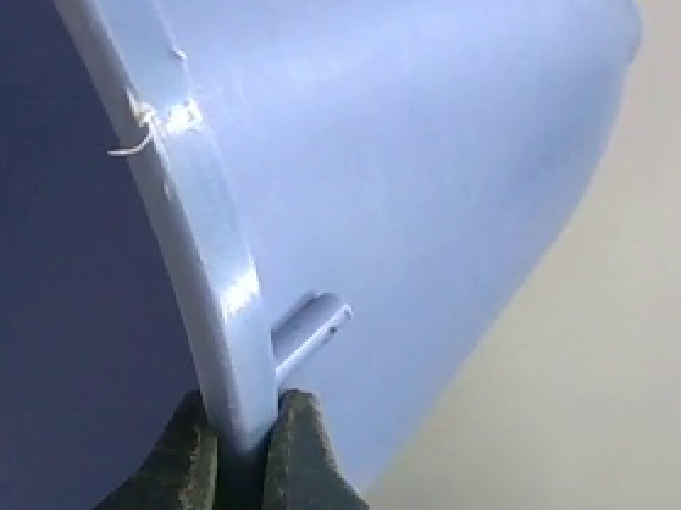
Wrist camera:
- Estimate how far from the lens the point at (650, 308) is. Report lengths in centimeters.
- 79.4 cm or so.
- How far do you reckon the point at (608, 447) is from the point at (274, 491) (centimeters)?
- approx 77.3 cm
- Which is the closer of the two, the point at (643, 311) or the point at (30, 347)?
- I'd say the point at (30, 347).
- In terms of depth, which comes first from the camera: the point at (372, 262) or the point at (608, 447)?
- The point at (372, 262) is closest.
